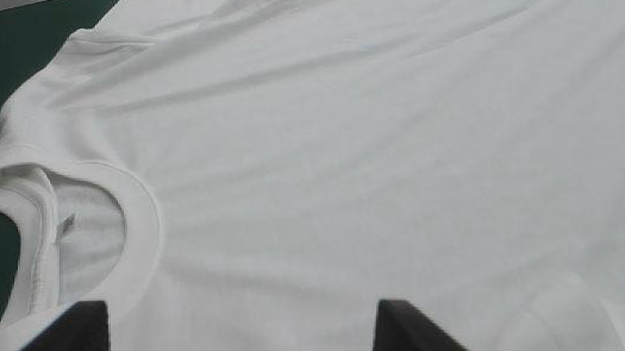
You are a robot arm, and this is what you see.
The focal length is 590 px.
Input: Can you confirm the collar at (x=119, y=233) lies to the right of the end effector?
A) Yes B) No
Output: B
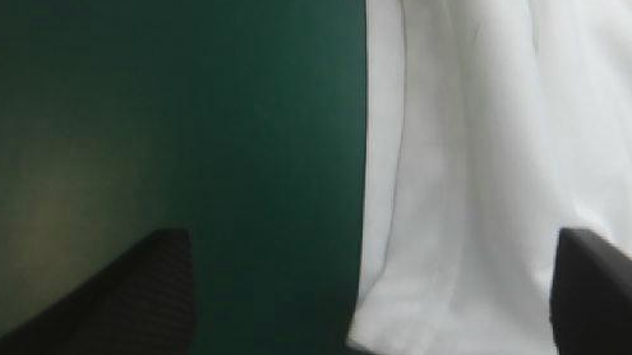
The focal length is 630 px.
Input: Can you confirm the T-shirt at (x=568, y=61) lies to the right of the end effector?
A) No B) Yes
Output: B
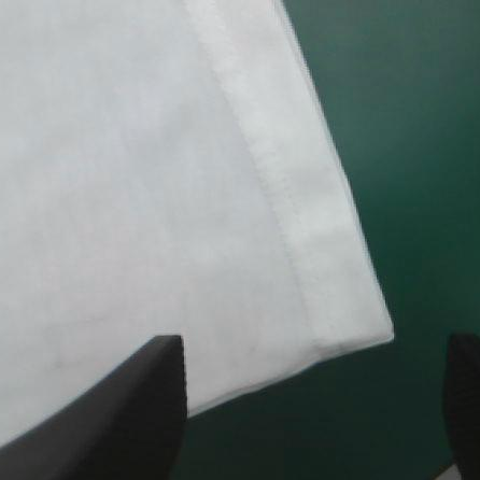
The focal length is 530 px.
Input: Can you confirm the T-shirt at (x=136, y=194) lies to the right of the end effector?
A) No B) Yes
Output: A
